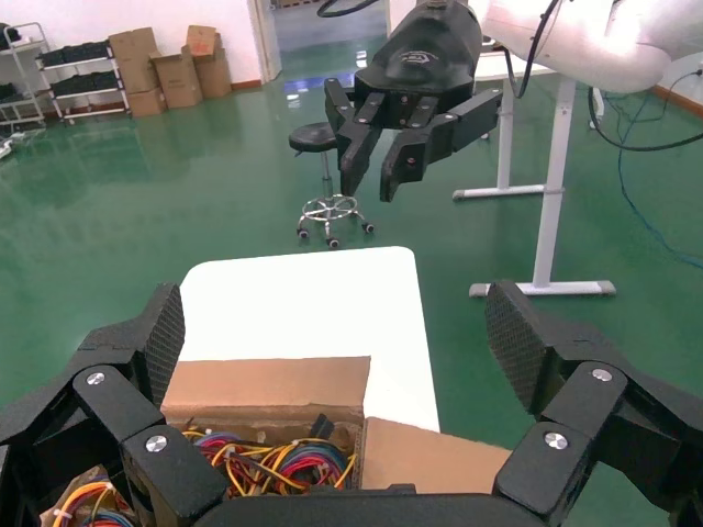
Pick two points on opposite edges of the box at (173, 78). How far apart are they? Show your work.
Actual span ≈ 41.5 cm
Edge pixels: (160, 83), (195, 72)
Apparent span = √((195 − 160)² + (83 − 72)²) = 37 px
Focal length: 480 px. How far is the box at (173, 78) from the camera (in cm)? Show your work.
Depth = focal length × actual span / apparent span = 480 × 41.5 / 37 = 538.4 cm
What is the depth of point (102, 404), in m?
0.10
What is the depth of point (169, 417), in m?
0.46
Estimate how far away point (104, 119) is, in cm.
536.3
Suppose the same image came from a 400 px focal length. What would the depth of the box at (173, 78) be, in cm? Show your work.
Depth = focal length × actual span / apparent span = 400 × 41.5 / 37 = 448.6 cm
